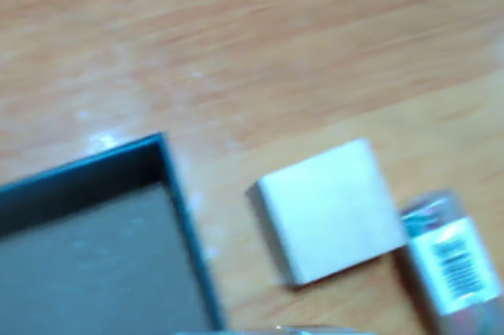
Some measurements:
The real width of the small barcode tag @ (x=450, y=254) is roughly 3 centimeters.
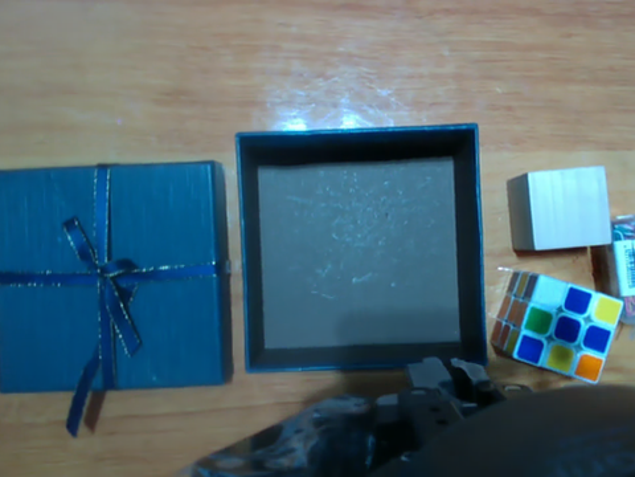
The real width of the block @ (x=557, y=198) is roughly 6 centimeters.
